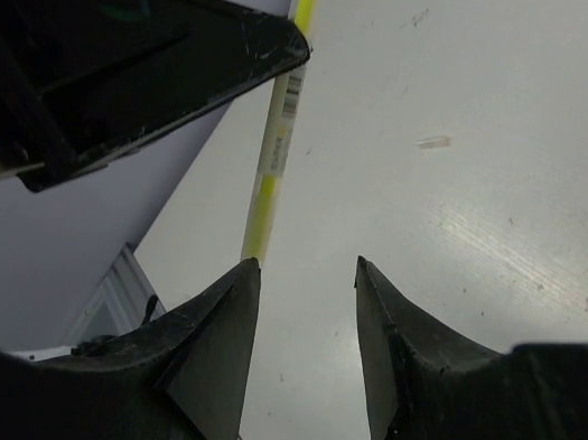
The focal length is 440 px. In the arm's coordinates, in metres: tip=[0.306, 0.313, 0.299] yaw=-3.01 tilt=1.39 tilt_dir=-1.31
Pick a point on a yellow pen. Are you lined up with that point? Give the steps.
Yellow pen: pixel (288, 84)
Going straight down, the gripper lands at: (521, 367)
Offset right in the image ~ 0.012 m, after correcting for the viewing angle (in raw pixels, the point is left of the landing spot)
Offset up in the image ~ 0.057 m
Image right, in the arm's axes = (cos(yaw), sin(yaw)) = (cos(-3.01), sin(-3.01)) = (-0.991, -0.131)
Image up, in the arm's axes = (-sin(yaw), cos(yaw)) = (0.131, -0.991)
Move = offset right * image right + offset up * image up = 0.012 * (-0.991, -0.131) + 0.057 * (0.131, -0.991) = (-0.004, -0.058) m
New position = tip + move = (0.306, 0.313) + (-0.004, -0.058) = (0.302, 0.255) m
Length of the move = sqrt((-0.004)**2 + (-0.058)**2) = 0.058 m
Lined up (within 0.02 m)? 0.058 >= 0.02, so no
